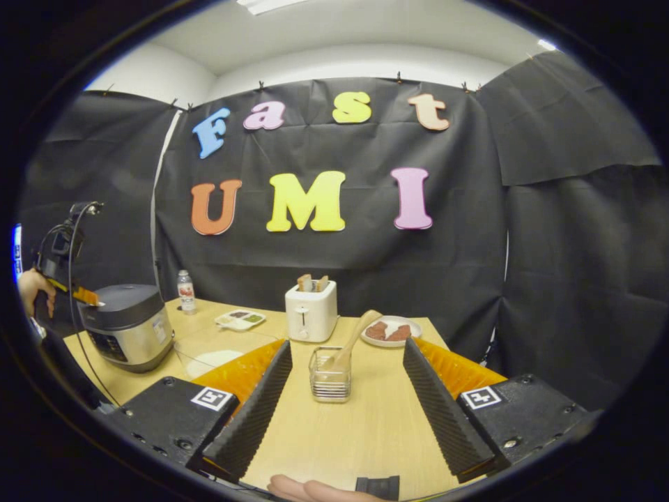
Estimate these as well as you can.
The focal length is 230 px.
**For this image, determine the depth of the chopstick holder located at (329, 383). Give it in cm. Roughly is fine. Just the number.**
35

**Tell me whether the point at (308, 302) is closer to the camera than the wooden spoon located at (352, 339).**
No

**How far back from the lens is the point at (385, 353)? Give it in cm. Roughly is fine. Just the number.**
55

**Can you estimate how far the chopstick holder located at (329, 383) is from the wooden spoon located at (352, 339)? Give it in cm. Roughly is fine. Just the number.**
11

